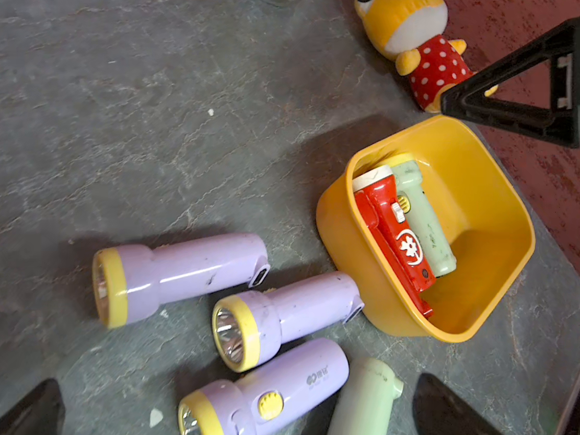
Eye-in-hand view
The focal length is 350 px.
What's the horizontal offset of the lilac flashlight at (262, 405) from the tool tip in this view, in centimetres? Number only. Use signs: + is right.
+1.4
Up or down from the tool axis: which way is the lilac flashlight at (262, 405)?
down
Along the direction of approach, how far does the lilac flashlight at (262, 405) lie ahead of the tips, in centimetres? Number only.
7.4
